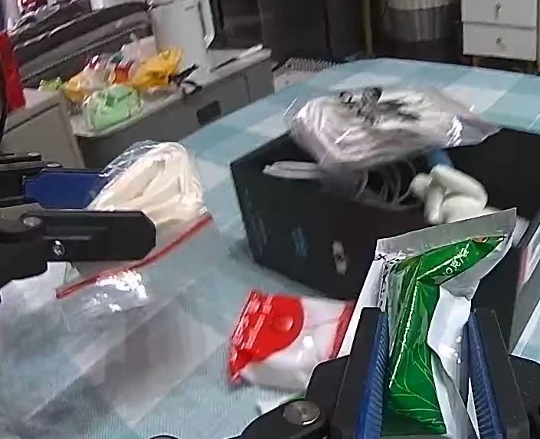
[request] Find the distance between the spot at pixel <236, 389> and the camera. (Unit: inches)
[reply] 9.1
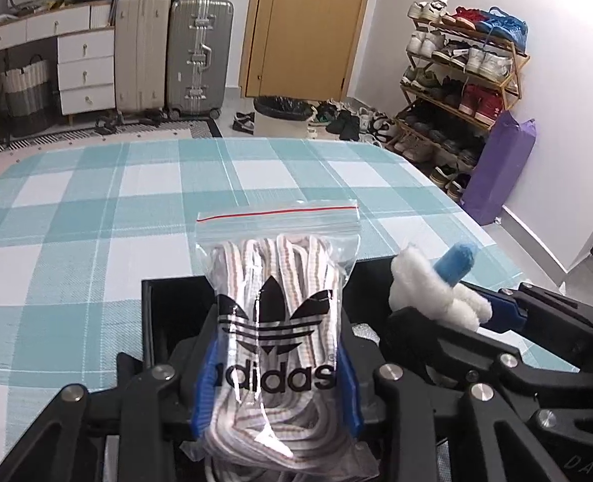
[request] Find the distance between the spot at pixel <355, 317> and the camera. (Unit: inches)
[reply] 8.6
